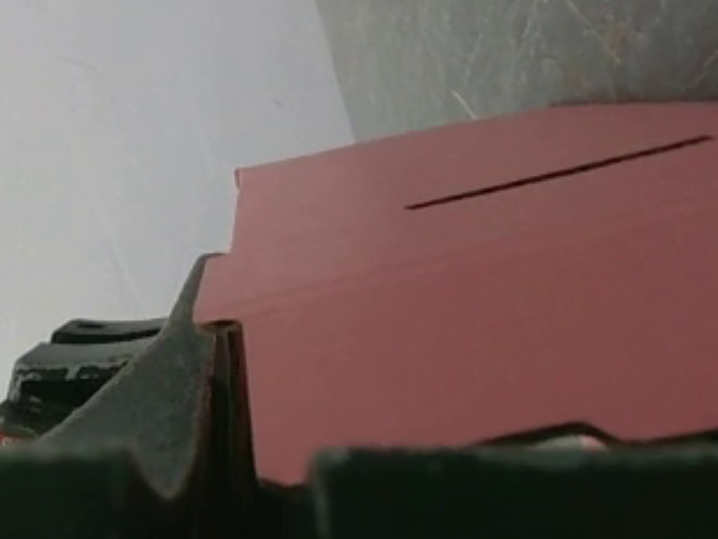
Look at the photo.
shallower of point <338, 103> and point <714, 319> ... point <714, 319>
shallower of point <38, 119> and point <623, 277> ... point <623, 277>
shallower of point <609, 286> and point <40, 298> ... point <609, 286>
spatial distance point <40, 298> to point <38, 119> ... 15 cm
point <665, 363> distance from viewpoint ... 8 cm
